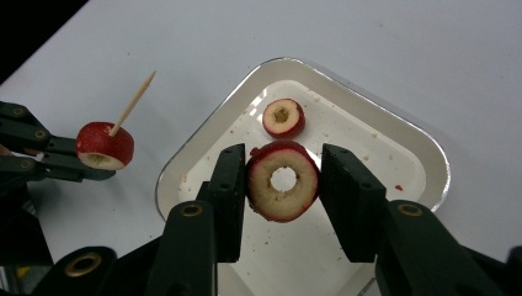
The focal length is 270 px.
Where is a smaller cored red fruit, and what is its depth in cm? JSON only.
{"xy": [104, 151], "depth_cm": 14.7}
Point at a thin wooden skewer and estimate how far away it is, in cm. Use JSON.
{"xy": [115, 130], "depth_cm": 14.8}
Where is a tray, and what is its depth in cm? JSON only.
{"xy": [292, 263], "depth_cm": 16.3}
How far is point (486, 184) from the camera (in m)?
0.146
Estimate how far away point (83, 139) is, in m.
0.147
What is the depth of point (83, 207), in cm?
24.3
